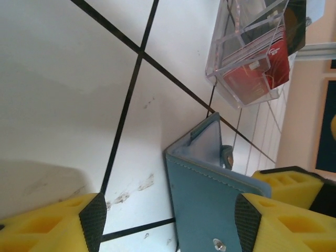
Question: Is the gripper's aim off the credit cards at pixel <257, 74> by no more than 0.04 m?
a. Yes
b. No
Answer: b

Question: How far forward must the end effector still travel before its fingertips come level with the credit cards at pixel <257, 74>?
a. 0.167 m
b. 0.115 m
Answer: b

